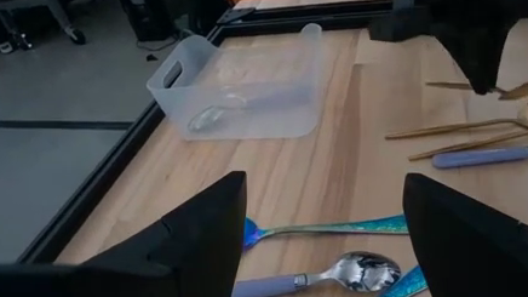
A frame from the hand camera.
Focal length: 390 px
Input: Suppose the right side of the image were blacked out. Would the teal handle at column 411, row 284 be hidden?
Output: Yes
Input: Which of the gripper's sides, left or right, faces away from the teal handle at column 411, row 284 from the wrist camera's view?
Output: Left
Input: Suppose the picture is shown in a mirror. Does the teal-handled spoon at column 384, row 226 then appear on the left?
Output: Yes
